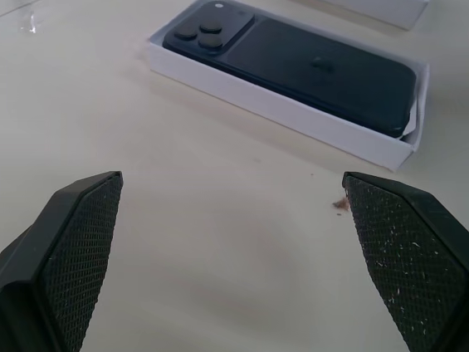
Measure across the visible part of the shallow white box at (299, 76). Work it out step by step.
Physical size ≈ 18.2 cm
Edge pixels: (165, 26), (423, 123)
Size in the image = sqrt((423 - 165)^2 + (123 - 26)^2) = 276 px
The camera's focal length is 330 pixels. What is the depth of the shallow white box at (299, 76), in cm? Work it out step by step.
Distance from the camera = focal length * physical size / size in the image = 330 * 18.2 / 276 = 21.8 cm
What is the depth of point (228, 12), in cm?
24.6
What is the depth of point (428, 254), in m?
0.064
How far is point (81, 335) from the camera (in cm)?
7.0
